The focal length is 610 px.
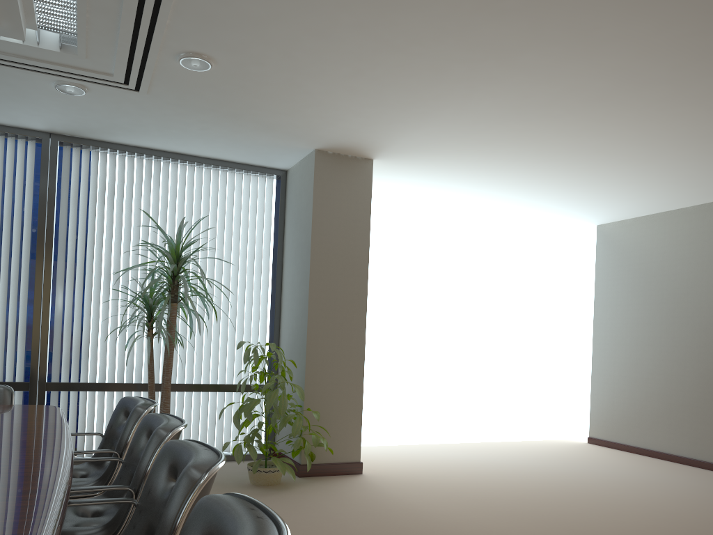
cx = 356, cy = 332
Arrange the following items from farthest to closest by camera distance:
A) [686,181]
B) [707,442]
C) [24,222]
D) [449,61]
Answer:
1. [707,442]
2. [686,181]
3. [24,222]
4. [449,61]

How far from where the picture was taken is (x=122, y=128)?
5.36m

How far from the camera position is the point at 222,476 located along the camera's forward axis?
5.54 m

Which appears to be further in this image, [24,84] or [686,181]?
[686,181]

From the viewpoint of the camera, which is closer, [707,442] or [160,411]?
[160,411]

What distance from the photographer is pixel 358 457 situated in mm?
5900

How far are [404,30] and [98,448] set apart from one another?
10.2ft

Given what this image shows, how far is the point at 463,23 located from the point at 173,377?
13.9 feet

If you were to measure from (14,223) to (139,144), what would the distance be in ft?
4.37

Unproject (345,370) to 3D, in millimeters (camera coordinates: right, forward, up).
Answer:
(-109, 5840, -356)

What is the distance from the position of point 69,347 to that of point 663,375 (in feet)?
21.9

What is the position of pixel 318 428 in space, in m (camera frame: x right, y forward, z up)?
(-0.35, 5.73, -0.89)

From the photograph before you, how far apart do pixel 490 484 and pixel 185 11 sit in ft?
14.8

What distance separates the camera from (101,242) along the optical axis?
5825mm

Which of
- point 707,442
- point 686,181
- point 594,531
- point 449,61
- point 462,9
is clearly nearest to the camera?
point 462,9

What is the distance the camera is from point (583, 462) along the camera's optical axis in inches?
278

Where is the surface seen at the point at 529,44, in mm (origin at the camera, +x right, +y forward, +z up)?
(1007, 3573, 1679)

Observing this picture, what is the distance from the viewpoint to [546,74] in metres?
3.95

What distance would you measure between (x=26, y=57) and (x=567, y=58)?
3.46 m

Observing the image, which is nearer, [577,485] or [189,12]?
[189,12]

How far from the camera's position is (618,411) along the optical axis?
810 cm

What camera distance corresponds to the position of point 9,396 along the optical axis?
433 centimetres

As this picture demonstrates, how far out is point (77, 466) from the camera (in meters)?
3.80
